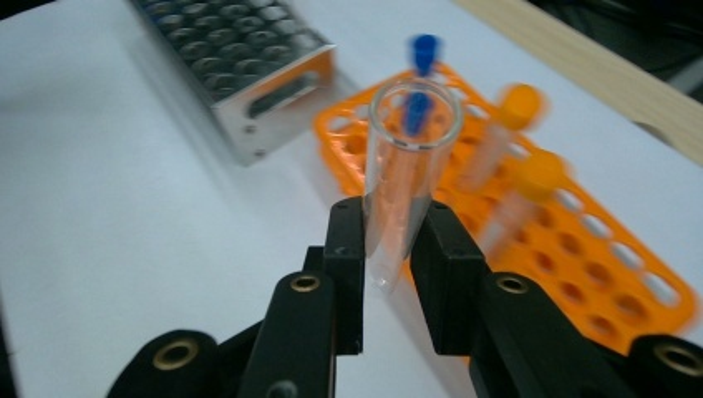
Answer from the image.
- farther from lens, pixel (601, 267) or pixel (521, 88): Pixel (601, 267)
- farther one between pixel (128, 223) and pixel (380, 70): Pixel (380, 70)
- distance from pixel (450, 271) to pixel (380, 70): 0.325 m
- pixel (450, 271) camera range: 0.073 m
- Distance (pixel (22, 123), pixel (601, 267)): 0.501 m
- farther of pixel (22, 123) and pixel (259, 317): Pixel (22, 123)
